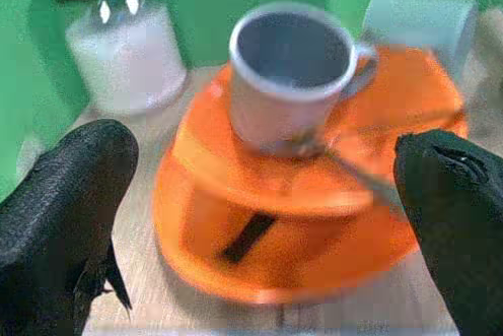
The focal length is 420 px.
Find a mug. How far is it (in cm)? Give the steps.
Location: (293, 55)
Endpoints: (231, 121), (337, 19)
Apparent size = sqrt((337 - 231)^2 + (121 - 19)^2) = 147 px
Real size: about 10.3 cm
Depth = focal length * real size / apparent size = 420 * 10.3 / 147 = 29.4 cm
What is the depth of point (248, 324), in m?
0.226
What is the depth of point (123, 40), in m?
0.382
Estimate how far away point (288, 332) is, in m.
0.218
